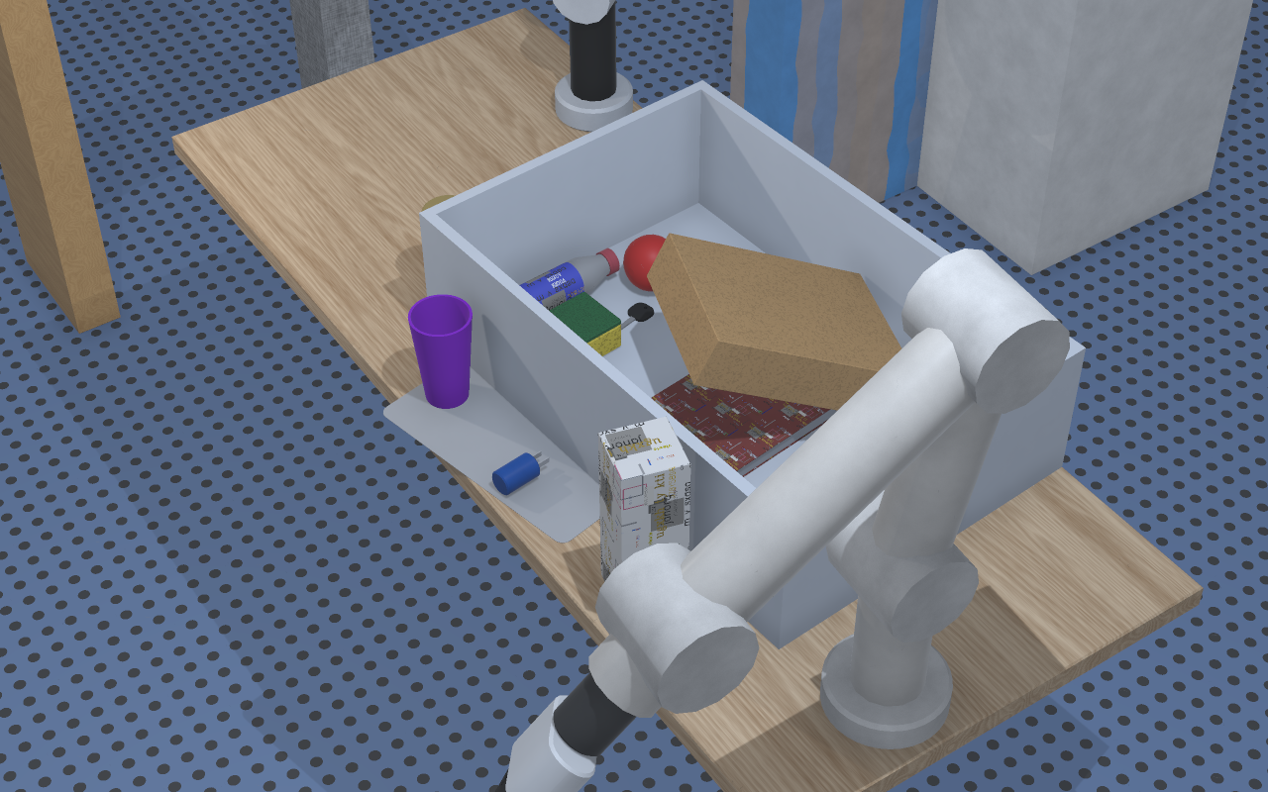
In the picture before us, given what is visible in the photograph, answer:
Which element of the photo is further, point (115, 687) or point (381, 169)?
point (115, 687)

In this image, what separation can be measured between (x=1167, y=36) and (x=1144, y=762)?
1307 mm

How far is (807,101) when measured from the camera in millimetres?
3597

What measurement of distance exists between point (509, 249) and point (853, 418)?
0.784 meters

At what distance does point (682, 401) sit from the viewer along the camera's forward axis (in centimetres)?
221.6

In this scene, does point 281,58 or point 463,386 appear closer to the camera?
point 463,386

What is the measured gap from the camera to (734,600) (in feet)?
5.300

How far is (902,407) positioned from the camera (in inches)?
63.81

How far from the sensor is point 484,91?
2.674m

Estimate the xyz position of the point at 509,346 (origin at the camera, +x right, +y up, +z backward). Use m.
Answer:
(-0.132, 0.053, -2.179)

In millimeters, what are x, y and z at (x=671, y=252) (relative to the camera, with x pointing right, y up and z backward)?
(39, 151, -2159)

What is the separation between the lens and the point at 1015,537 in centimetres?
209.6

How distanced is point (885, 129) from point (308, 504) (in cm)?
127.6

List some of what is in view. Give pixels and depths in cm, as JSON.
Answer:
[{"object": "plug", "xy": [517, 472], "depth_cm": 213.0}]

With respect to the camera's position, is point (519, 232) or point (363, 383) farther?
point (363, 383)

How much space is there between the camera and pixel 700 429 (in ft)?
7.167

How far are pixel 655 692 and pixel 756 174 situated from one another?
0.915 metres

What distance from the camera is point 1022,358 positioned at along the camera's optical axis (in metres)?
1.619
